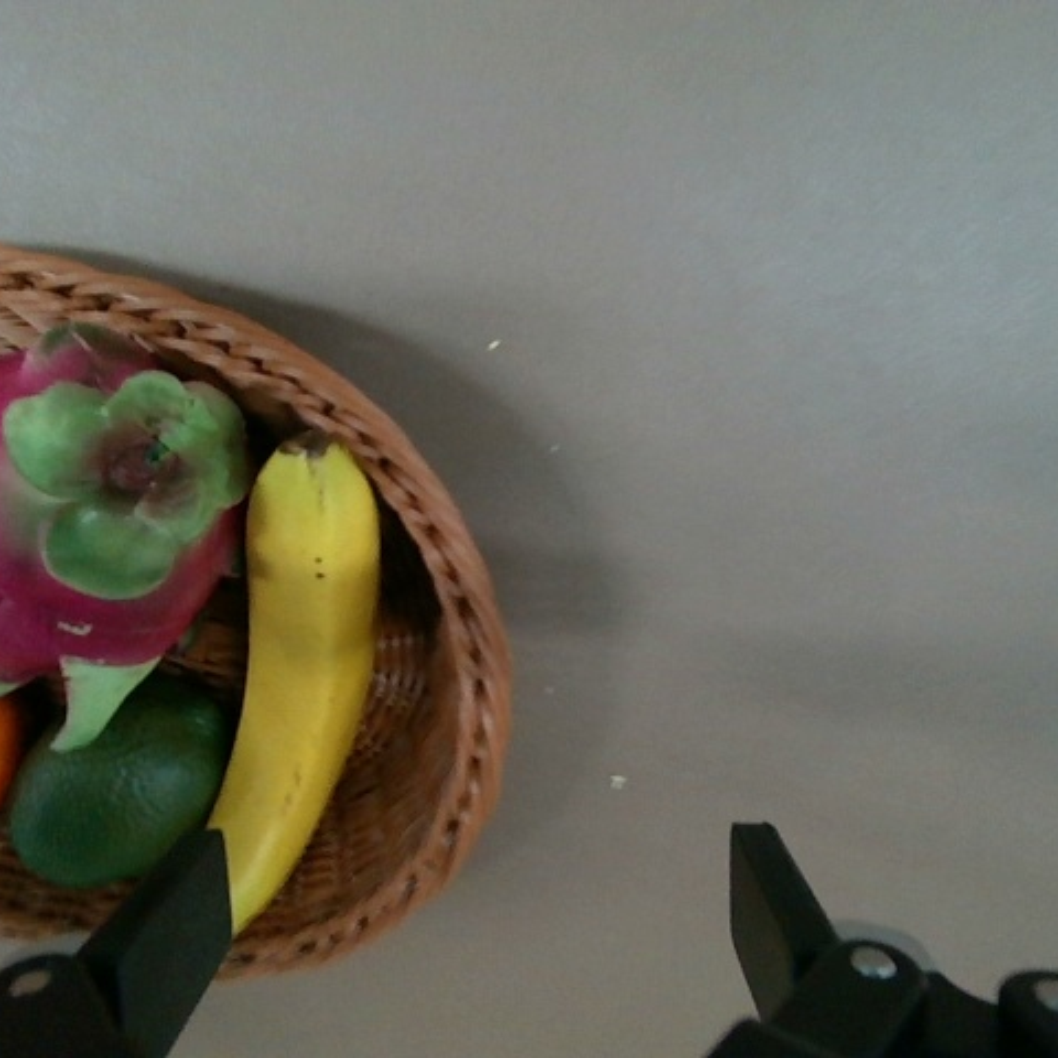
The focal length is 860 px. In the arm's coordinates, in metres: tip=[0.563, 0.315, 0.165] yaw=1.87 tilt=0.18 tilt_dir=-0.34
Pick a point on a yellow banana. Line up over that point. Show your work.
Yellow banana: pixel (314, 516)
Spot straight below the gripper: (548, 585)
Gap right in the image ≈ -0.054 m
Gap up in the image ≈ 0.046 m
Image right, in the arm's axes = (cos(yaw), sin(yaw)) = (cos(1.87), sin(1.87)) = (-0.295, 0.956)
Image up, in the arm's axes = (-sin(yaw), cos(yaw)) = (-0.956, -0.295)
Move = gap right · image right + gap up · image up = -0.054 · (-0.295, 0.956) + 0.046 · (-0.956, -0.295) = (-0.028, -0.065) m
Goal = tip + move = (0.563, 0.315) + (-0.028, -0.065) = (0.535, 0.250) m
Distance to move = √((-0.028)² + (-0.065)²) = 0.071 m
Lined up to begin with (within 0.02 m)? 0.071 ≥ 0.02, so no
